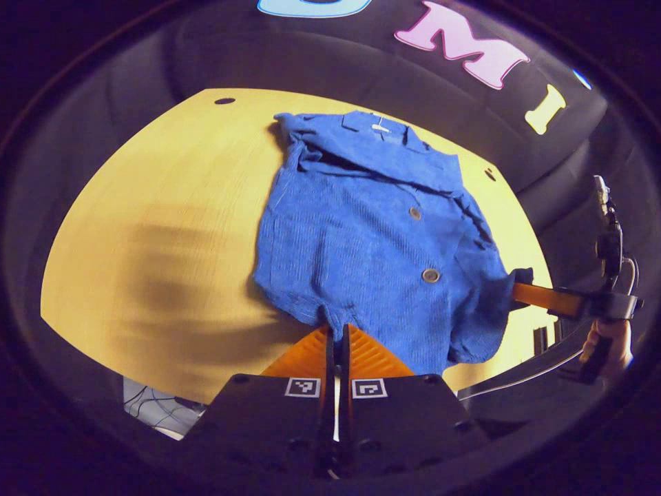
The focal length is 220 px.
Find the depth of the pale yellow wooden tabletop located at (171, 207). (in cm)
22.7 cm
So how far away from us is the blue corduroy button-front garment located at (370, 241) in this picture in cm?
26.5 cm
